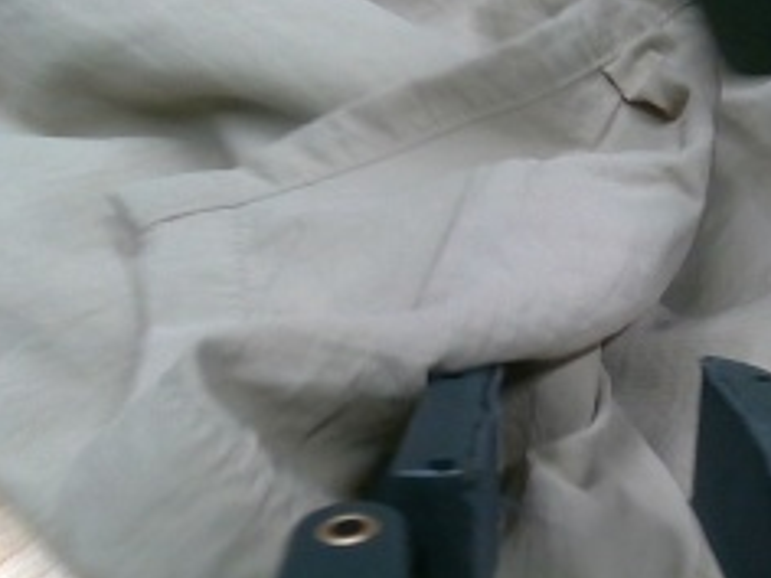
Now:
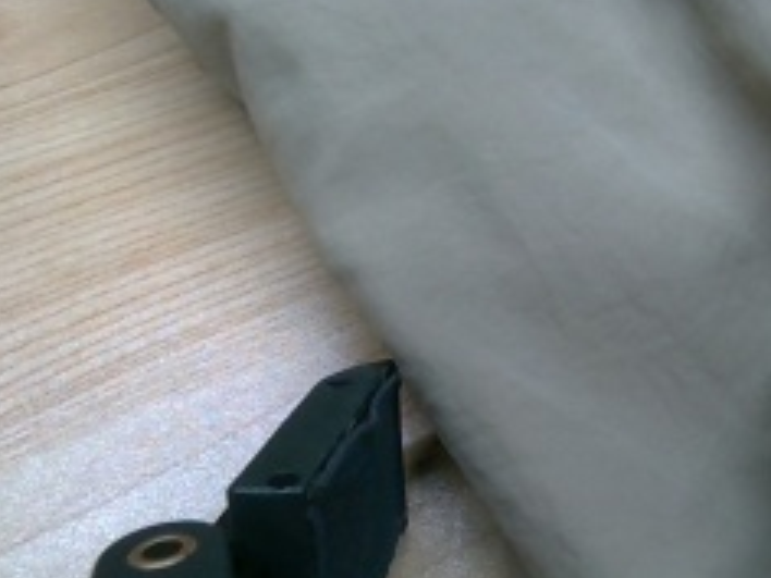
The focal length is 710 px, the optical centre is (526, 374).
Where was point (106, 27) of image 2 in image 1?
out of view
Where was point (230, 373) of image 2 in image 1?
out of view
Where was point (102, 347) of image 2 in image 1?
out of view
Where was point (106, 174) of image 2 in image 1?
out of view
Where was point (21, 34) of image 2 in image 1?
out of view
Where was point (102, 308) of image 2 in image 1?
out of view
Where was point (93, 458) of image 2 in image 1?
out of view
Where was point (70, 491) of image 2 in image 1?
out of view
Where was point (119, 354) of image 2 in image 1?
out of view
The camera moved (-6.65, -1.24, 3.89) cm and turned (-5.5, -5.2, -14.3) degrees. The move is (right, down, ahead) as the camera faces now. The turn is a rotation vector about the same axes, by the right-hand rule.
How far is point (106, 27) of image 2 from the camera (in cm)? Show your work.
Same point in image 1: out of view, so can't triangulate
Depth by eye ≈ 14.1 cm
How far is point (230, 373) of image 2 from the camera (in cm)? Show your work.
Same point in image 1: out of view, so can't triangulate
Depth by eye ≈ 11.4 cm
